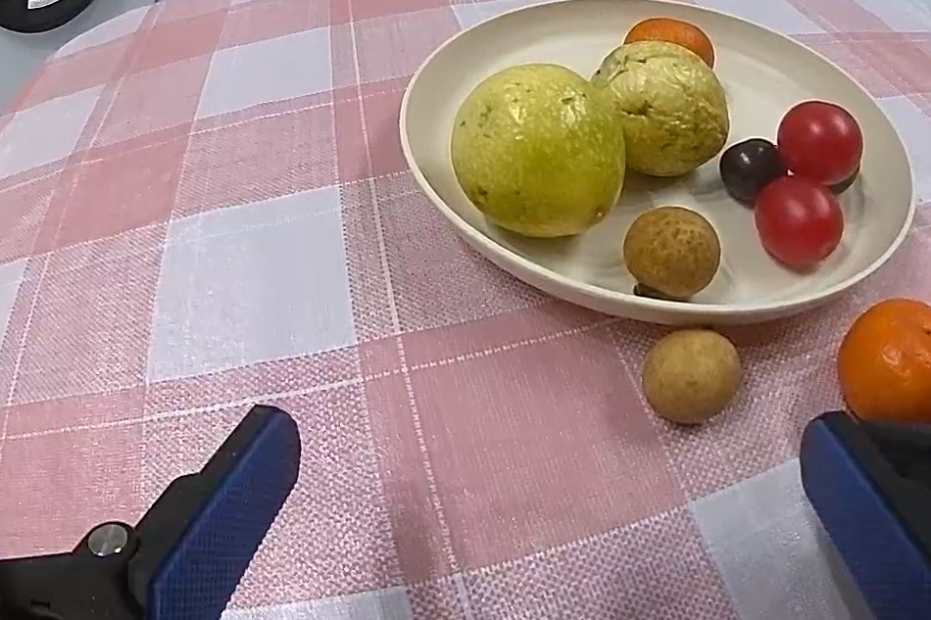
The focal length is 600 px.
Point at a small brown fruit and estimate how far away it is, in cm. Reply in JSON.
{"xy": [671, 253], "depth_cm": 16.5}
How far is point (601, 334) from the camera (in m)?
0.18
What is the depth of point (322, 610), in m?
0.11
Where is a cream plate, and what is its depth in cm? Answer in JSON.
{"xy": [769, 71], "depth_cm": 27.0}
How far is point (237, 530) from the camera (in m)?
0.08
